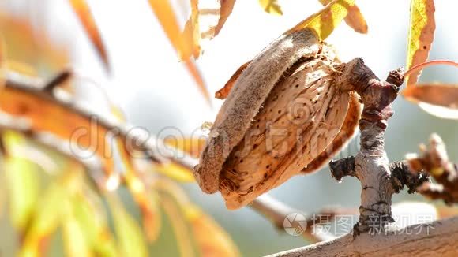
Prompt: Give me the depth of the yellow leaf at (140, 194). Reply in plain English.
Response: It's roughly 35.9 cm from the lens.

Prompt: which one is more distant pixel (76, 176) or pixel (354, 76)
Reply in plain English.
Response: Probably pixel (76, 176).

Prompt: Please report the distance between the lens and pixel (251, 116). Reply in plain English.
Response: That's 23.6 cm.

Prompt: depth from camera for pixel (272, 133)
Reply in plain English.
Response: Somewhere near 23.9 cm.

Prompt: How far is pixel (354, 76) away from the yellow leaf at (140, 194)? Reply in plain English.
Response: roughly 13.5 cm

